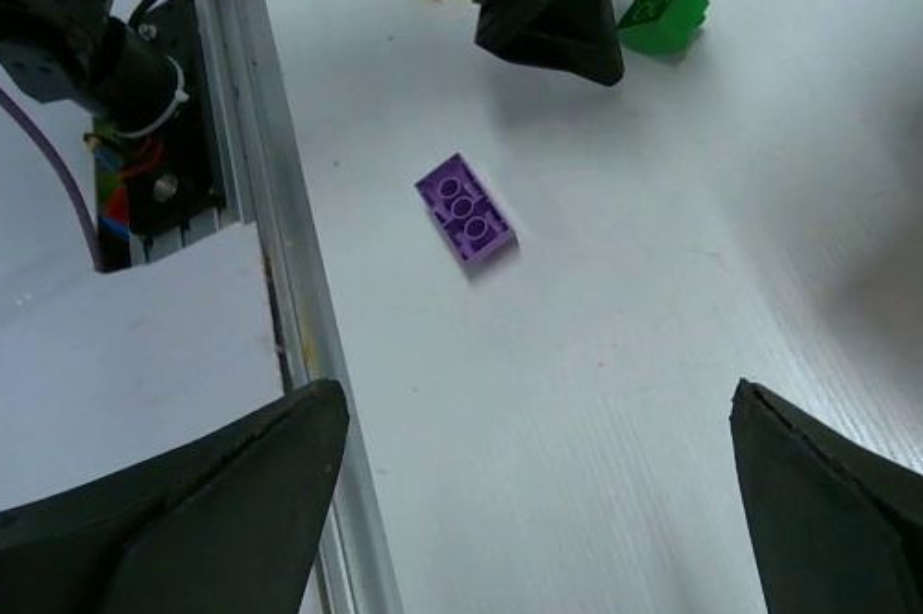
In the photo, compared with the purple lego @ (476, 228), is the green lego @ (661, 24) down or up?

up

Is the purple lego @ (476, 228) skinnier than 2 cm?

No

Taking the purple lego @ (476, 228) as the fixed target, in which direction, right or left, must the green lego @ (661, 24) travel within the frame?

left

